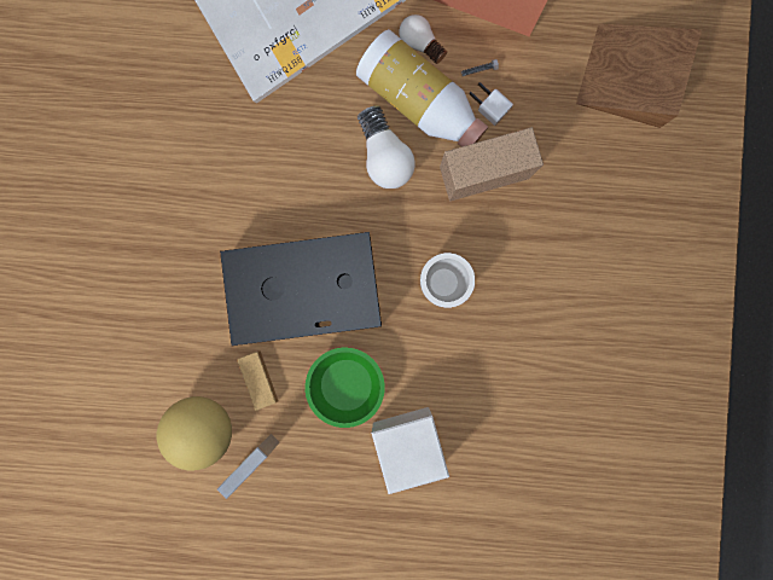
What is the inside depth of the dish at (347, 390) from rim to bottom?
approx. 2.1cm

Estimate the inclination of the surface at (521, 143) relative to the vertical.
approx. 90 deg

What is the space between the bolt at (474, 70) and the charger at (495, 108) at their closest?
approx. 1.1cm

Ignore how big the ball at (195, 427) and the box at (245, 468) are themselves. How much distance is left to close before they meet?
approx. 1.7cm

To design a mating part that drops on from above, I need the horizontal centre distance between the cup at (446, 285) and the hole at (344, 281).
approx. 9.5cm

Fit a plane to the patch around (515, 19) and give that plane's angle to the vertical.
approx. 0 deg

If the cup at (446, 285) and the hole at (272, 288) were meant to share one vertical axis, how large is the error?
approx. 16.1cm

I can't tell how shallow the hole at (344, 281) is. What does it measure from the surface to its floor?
approx. 2.4cm

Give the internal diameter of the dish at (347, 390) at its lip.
approx. 6.6cm

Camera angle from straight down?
approx. 2 deg

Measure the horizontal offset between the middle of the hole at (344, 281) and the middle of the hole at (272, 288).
approx. 6.7cm

